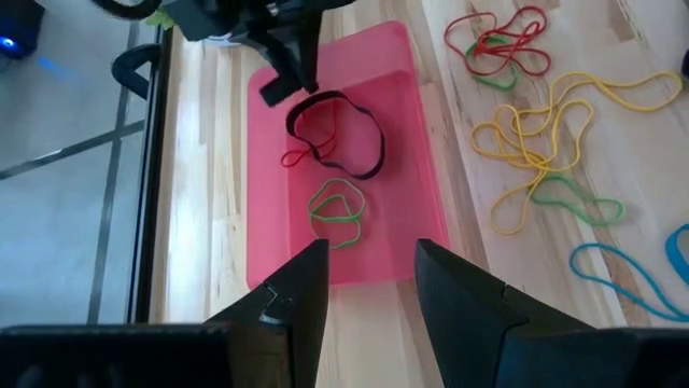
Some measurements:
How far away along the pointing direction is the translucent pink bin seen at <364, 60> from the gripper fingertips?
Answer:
Approximately 13.1 inches
